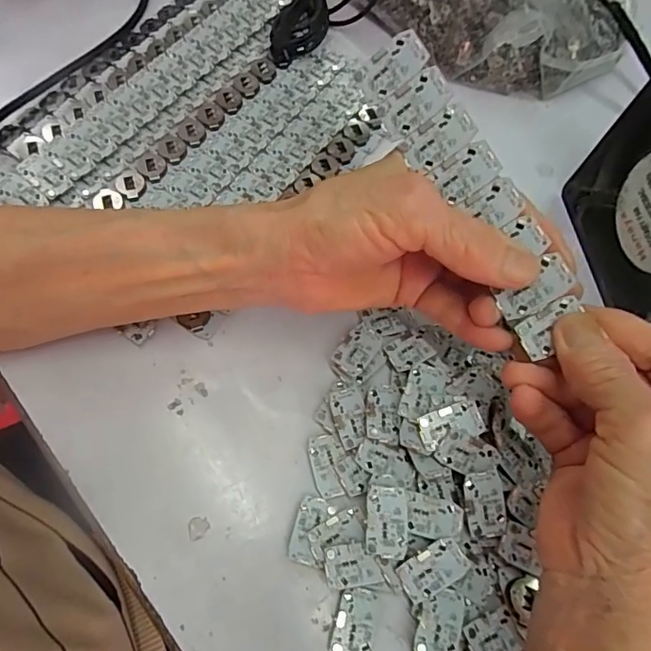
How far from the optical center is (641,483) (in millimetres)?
162

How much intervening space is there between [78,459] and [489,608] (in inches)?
7.98

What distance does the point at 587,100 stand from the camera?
1.231ft

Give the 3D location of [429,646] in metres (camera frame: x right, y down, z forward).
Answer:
(0.044, 0.136, 0.210)

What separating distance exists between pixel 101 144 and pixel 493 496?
0.959ft

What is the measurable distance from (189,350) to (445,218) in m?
0.15

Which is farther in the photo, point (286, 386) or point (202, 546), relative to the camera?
point (286, 386)

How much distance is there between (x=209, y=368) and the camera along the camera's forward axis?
0.859ft

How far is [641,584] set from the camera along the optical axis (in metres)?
0.16

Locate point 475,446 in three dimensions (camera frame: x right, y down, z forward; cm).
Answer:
(6.9, 5.6, 23.6)

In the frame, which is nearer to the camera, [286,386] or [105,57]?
[286,386]

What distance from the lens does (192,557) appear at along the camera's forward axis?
22.4 centimetres

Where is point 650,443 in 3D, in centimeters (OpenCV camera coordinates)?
(10.2, 3.7, 16.3)

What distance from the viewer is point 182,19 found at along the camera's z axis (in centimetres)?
35.2

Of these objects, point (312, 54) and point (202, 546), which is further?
point (312, 54)

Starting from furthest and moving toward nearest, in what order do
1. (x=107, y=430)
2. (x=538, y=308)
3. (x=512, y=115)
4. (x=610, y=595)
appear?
(x=512, y=115) > (x=107, y=430) > (x=538, y=308) > (x=610, y=595)

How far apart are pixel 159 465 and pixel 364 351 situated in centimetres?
11.7

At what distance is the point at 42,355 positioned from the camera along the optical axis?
25.6 centimetres

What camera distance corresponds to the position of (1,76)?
1.141ft

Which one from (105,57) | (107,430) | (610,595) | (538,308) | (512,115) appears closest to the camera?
(610,595)

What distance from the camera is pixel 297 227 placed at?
0.20 metres

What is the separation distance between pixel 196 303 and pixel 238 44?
0.717 ft

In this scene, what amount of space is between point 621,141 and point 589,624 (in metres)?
0.24
